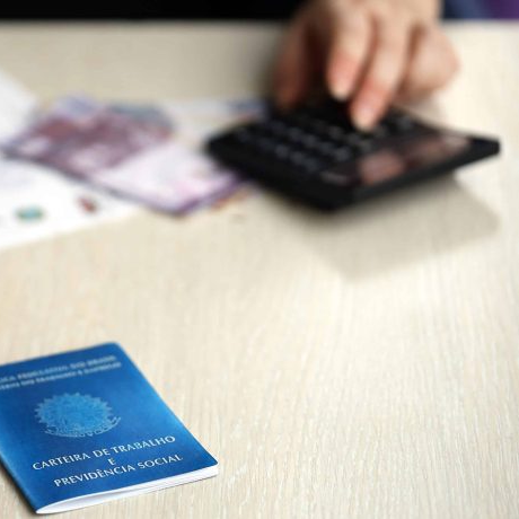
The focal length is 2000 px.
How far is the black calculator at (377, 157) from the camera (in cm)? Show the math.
Opposite edges: (207, 146), (500, 148)
True size: about 18.5 cm
Apparent size = sqrt((500 - 207)^2 + (148 - 146)^2) = 293 px
Distance = focal length * true size / apparent size = 2000 * 18.5 / 293 = 126.3 cm
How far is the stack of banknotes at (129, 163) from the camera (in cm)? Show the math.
Opposite edges: (0, 148), (258, 106)
True size: about 17.2 cm
Apparent size = sqrt((258 - 0)^2 + (148 - 106)^2) = 261 px
Distance = focal length * true size / apparent size = 2000 * 17.2 / 261 = 131.8 cm
